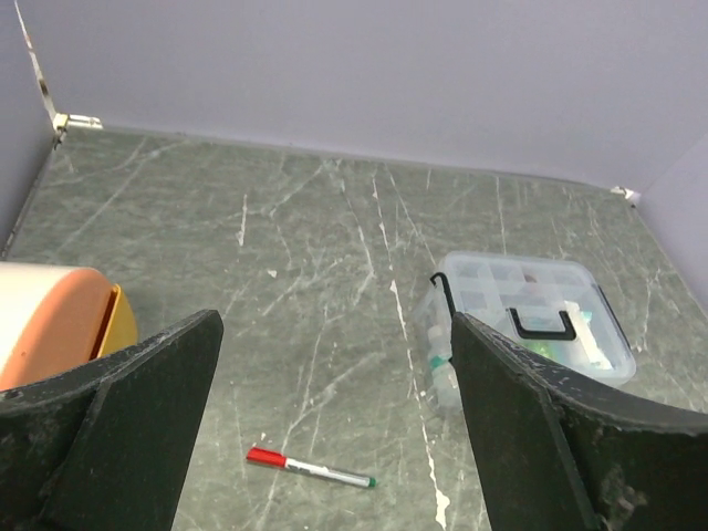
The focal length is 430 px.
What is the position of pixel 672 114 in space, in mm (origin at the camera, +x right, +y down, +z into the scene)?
(614, -296, 822)

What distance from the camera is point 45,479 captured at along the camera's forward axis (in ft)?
0.214

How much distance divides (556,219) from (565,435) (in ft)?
2.835

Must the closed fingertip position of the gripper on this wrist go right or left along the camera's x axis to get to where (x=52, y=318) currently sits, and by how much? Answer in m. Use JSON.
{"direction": "left", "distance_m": 0.179}

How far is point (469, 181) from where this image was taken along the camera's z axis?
847mm

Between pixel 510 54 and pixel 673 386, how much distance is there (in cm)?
58.1

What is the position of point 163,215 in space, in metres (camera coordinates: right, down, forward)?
(-0.273, -0.077, 0.623)

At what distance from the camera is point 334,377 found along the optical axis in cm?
53.7

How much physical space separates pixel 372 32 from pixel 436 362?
489mm

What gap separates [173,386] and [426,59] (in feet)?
2.305

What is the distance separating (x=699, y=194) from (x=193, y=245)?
0.966m

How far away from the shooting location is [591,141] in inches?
33.82

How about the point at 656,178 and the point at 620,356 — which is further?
the point at 656,178

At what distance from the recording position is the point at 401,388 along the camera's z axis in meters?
0.549

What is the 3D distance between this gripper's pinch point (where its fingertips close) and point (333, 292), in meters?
0.466

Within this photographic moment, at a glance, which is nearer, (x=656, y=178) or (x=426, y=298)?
(x=426, y=298)

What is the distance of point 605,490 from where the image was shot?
0.062m

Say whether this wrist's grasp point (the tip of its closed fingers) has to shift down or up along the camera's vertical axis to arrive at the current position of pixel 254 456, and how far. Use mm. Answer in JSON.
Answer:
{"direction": "down", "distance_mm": 178}

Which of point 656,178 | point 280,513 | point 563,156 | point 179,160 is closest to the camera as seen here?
point 280,513

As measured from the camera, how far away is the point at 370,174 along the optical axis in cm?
78.8

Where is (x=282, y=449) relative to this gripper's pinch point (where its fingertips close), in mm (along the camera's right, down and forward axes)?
(-78, 180, 323)

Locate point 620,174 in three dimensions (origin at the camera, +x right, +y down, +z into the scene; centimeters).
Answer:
(58.8, -20.7, 94.2)

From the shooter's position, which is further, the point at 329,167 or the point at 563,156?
the point at 563,156

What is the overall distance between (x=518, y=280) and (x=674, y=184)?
0.651 metres

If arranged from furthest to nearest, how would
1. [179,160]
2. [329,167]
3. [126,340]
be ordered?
[329,167] > [179,160] > [126,340]

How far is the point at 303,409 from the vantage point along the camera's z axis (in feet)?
1.654

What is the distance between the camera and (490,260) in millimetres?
541
